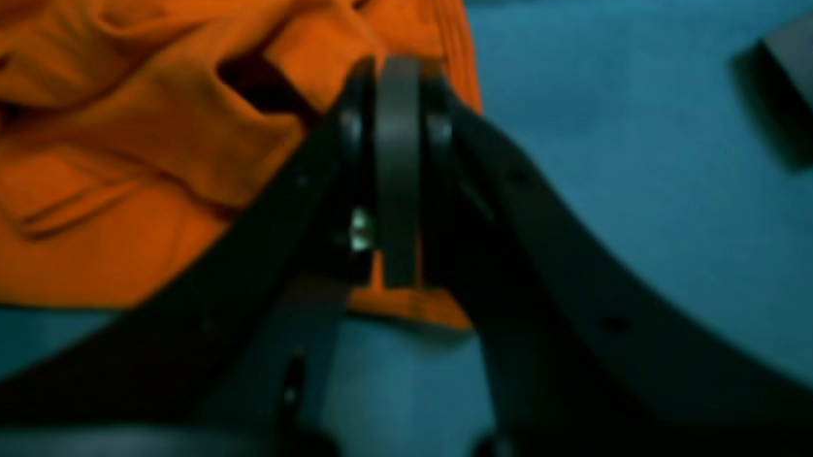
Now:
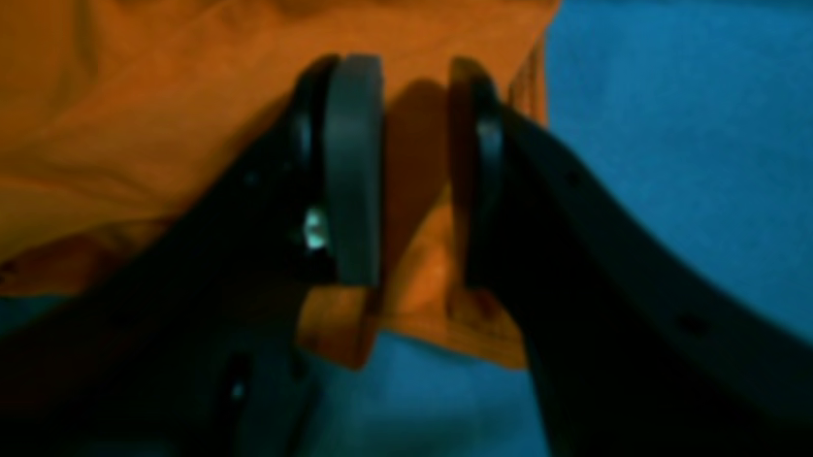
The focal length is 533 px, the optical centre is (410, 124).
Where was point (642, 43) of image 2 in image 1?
[523, 28]
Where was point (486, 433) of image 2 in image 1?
[446, 396]
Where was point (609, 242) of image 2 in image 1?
on the gripper
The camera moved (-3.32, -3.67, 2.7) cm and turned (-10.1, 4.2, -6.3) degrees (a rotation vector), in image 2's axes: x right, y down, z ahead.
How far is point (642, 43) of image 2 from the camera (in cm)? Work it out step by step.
Match in image 1: (523, 28)
Lens distortion: small
With the camera's turn undone = (523, 28) rotated by (10.1, -4.2, 6.3) degrees = (502, -59)
Parallax in x = 502 − 642 = -140 px
Pixels from centre = 502 − 410 = 92 px
Depth = (focal length × move right − pixels from centre × move ahead) / parallax = (533 × (-3.32) − 92 × 2.7) / (-140) = (-1769.56 − 248.4) / (-140) = -2017.96 / (-140) = 14.4 cm
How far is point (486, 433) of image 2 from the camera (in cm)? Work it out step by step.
Match in image 1: (446, 396)
Lens distortion: small
With the camera's turn undone = (446, 396) rotated by (10.1, -4.2, 6.3) degrees = (383, 286)
Parallax in y = 286 − 433 = -147 px
Pixels from centre = 286 − 124 = 162 px
Depth = (focal length × move down − pixels from centre × move ahead) / parallax = (533 × (-3.67) − 162 × 2.7) / (-147) = (-1956.11 − 437.4) / (-147) = -2393.51 / (-147) = 16.3 cm
